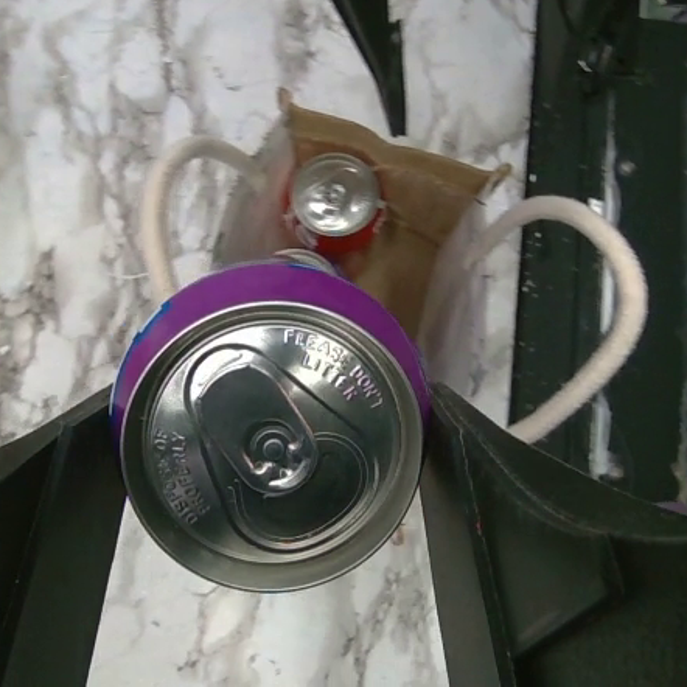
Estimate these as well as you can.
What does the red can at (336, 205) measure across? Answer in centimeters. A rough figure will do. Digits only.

6

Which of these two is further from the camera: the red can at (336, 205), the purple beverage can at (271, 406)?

red can

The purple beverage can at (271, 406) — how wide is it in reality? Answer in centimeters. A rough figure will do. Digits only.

6

